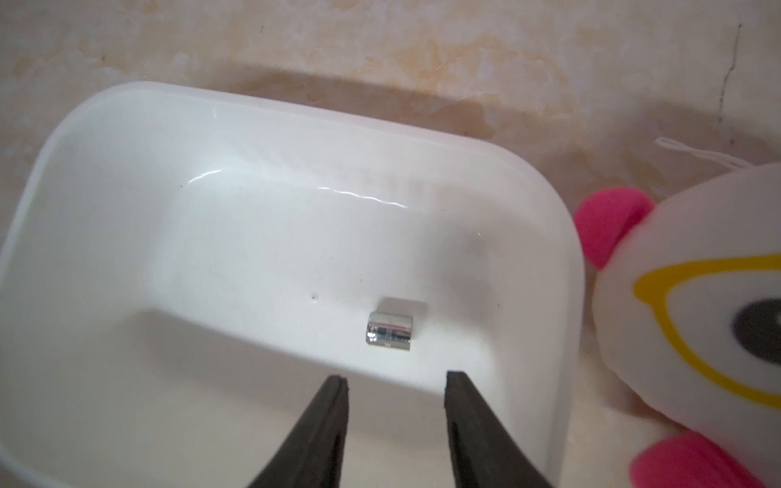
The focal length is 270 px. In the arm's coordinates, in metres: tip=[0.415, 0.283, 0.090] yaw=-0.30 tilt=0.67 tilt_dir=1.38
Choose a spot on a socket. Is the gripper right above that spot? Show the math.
Socket: at (390, 331)
Where the gripper would land: (402, 357)
Offset right in the image ~ -0.007 m
Offset up in the image ~ 0.015 m
Image right, in the arm's axes = (cos(yaw), sin(yaw)) = (cos(-0.30), sin(-0.30)) = (0.955, -0.296)
Image up, in the arm's axes = (-sin(yaw), cos(yaw)) = (0.296, 0.955)
Move = offset right * image right + offset up * image up = -0.007 * (0.955, -0.296) + 0.015 * (0.296, 0.955) = (-0.002, 0.016) m
Target = tip + move = (0.415, 0.283) + (-0.002, 0.016) = (0.413, 0.299) m
Length of the move = sqrt((-0.002)**2 + 0.016**2) = 0.016 m
Lined up (within 0.02 m)? 0.016 < 0.02, so yes
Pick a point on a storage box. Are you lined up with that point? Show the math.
Storage box: at (127, 168)
Where the gripper would land: (402, 357)
Offset right in the image ~ -0.160 m
Offset up in the image ~ 0.100 m
Image right, in the arm's axes = (cos(yaw), sin(yaw)) = (cos(-0.30), sin(-0.30)) = (0.955, -0.296)
Image up, in the arm's axes = (-sin(yaw), cos(yaw)) = (0.296, 0.955)
Move = offset right * image right + offset up * image up = -0.160 * (0.955, -0.296) + 0.100 * (0.296, 0.955) = (-0.123, 0.143) m
Target = tip + move = (0.415, 0.283) + (-0.123, 0.143) = (0.292, 0.426) m
Length of the move = sqrt((-0.123)**2 + 0.143**2) = 0.189 m
Lined up (within 0.02 m)? 0.189 >= 0.02, so no
